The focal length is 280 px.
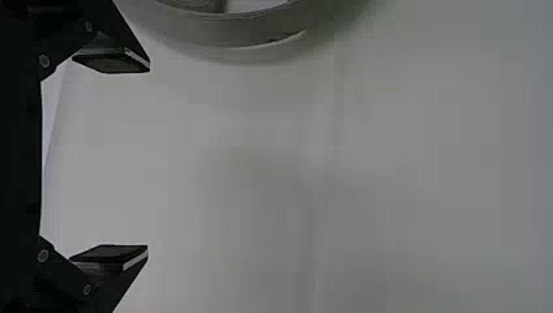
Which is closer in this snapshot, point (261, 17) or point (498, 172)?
point (261, 17)

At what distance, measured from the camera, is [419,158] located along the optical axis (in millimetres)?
259

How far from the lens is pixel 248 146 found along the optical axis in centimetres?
25.8

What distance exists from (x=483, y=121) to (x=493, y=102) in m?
0.02

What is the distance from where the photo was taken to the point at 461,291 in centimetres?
24.8

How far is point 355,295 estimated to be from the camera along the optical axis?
0.808 feet

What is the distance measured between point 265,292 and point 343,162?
13.5 centimetres

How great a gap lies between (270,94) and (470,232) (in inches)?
8.73

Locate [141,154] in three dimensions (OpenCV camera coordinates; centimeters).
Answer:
(-12.4, -0.4, 25.4)

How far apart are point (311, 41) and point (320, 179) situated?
0.436 ft

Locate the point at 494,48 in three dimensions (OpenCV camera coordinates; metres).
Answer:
(0.212, -0.108, 0.271)

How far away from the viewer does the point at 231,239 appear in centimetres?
24.9

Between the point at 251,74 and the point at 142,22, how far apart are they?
101 mm

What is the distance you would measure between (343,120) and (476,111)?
0.13m

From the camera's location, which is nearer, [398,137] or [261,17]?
[261,17]

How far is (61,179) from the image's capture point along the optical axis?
0.818ft

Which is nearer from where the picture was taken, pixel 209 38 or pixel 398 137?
pixel 209 38

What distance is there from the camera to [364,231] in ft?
0.83

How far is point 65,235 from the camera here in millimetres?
244

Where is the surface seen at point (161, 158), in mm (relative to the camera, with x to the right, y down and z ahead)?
(-106, -1, 255)

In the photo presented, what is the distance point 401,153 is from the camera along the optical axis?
0.26 metres
